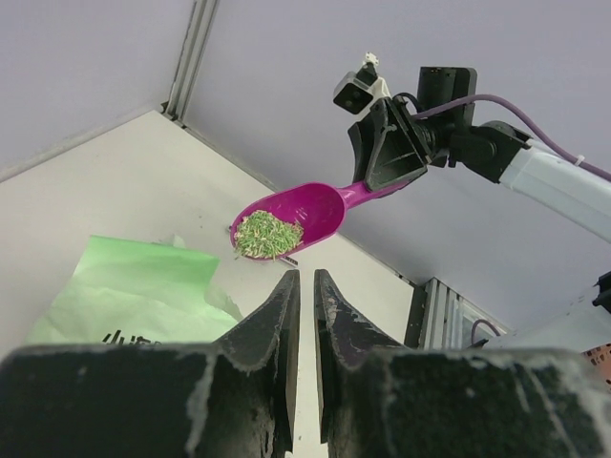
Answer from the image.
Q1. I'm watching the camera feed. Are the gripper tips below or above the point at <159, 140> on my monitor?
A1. below

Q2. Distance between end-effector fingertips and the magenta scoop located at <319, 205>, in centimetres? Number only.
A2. 23.1

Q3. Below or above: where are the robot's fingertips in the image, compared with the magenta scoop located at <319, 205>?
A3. below

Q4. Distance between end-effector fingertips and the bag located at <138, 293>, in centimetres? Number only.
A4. 18.1

